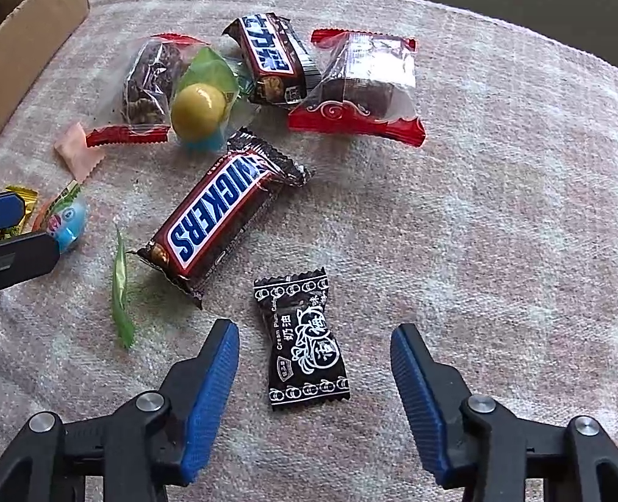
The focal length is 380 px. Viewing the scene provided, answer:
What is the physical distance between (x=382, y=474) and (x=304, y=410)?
0.125 ft

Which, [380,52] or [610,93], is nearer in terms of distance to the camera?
[380,52]

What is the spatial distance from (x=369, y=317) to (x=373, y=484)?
0.064m

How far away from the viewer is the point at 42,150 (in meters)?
0.190

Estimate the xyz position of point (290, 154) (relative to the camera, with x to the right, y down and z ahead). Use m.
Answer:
(-0.009, -0.044, 0.168)

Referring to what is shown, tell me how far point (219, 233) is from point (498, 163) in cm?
12.9

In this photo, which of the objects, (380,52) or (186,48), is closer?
(380,52)

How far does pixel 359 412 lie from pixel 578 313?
0.102m

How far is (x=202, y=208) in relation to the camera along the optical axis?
0.460ft

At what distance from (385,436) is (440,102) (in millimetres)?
155

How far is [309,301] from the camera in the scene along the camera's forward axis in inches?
5.41

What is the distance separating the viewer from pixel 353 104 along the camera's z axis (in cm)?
13.8

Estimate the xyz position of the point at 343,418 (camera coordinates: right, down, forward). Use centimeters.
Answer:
(1.2, 6.0, 12.6)

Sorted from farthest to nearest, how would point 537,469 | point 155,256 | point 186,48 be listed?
1. point 186,48
2. point 155,256
3. point 537,469

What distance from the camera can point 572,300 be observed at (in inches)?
5.21

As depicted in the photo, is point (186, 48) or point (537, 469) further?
point (186, 48)

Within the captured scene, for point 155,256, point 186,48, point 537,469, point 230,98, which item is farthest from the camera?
point 186,48

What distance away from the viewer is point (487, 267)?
14.2cm

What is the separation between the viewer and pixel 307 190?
161 millimetres

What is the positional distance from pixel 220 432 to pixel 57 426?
0.247 ft

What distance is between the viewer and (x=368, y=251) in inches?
5.89

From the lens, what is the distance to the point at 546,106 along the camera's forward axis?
16.7 cm

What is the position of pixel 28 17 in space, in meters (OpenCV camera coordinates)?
(-0.211, -0.171, 0.179)
